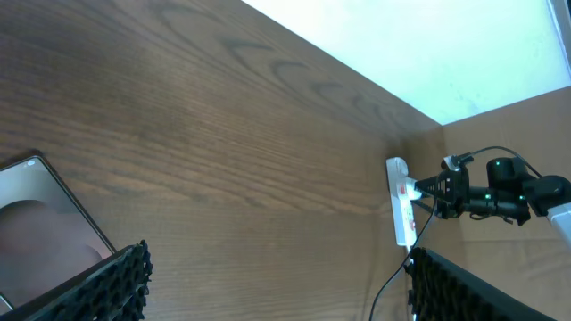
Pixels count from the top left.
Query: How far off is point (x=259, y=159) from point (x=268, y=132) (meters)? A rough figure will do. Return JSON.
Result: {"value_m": 0.05}
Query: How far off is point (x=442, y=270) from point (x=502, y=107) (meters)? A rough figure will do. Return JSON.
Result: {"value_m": 1.08}
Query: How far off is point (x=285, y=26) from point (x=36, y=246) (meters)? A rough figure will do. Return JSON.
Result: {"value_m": 0.51}
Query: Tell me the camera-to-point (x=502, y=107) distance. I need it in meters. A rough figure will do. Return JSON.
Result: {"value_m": 0.92}
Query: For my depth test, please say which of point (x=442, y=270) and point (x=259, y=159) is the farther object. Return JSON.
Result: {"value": "point (x=259, y=159)"}
